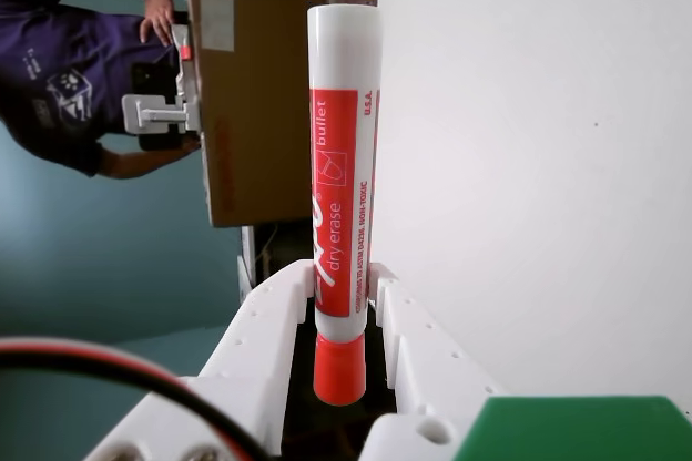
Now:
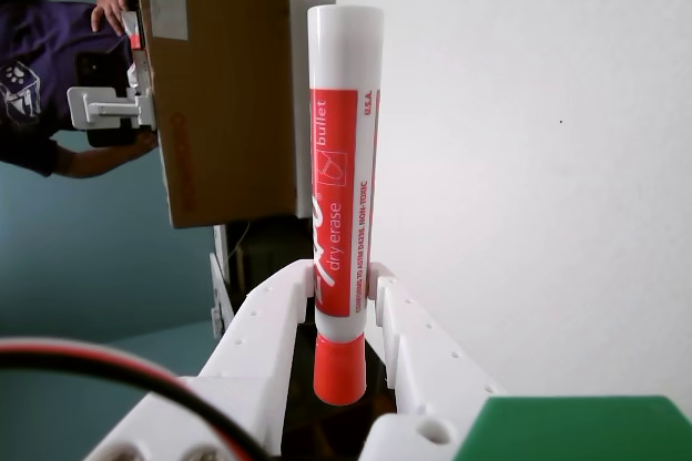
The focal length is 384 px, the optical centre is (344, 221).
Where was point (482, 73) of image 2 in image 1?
[515, 83]
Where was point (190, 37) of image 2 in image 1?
[235, 48]
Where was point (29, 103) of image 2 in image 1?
[81, 108]
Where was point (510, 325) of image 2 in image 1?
[537, 318]
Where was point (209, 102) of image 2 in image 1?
[250, 109]
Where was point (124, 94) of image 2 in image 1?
[173, 102]
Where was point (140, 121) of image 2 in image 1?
[187, 126]
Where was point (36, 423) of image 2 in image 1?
[67, 414]
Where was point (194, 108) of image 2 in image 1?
[237, 114]
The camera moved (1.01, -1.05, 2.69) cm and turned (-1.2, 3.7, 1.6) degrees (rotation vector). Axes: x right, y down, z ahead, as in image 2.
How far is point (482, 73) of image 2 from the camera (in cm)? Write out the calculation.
Same point in image 1: (515, 83)
Lens distortion: small
Corrected for the turn = (515, 83) rotated by (1.2, -3.7, -1.6) degrees = (483, 73)
Shift in x = 483 - 482 = 1 px, too small to triangulate
Depth by eye ≈ 25.5 cm
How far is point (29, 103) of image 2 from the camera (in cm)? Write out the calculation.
Same point in image 1: (81, 108)
Lens distortion: small
Corrected for the turn = (81, 108) rotated by (1.2, -3.7, -1.6) degrees = (38, 102)
Shift in x = 38 - 29 = 9 px, too small to triangulate
Depth by eye ≈ 113.9 cm
